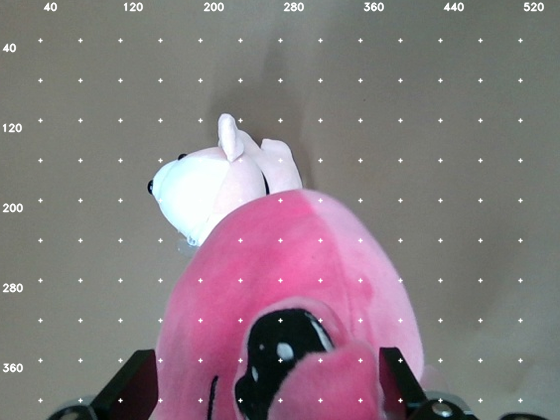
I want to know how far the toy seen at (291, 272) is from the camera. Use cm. ~16.6 cm.
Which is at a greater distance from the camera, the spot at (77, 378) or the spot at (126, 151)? The spot at (77, 378).
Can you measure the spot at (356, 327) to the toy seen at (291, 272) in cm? ~3.6 cm.
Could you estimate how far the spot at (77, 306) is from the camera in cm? ~60.8 cm.
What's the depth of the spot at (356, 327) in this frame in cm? ~15.2 cm.
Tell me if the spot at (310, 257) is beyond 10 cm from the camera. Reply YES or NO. YES.
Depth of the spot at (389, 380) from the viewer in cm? ~13.0 cm.
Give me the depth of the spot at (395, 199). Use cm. ~52.0 cm.
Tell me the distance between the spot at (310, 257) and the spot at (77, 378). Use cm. ~66.5 cm.
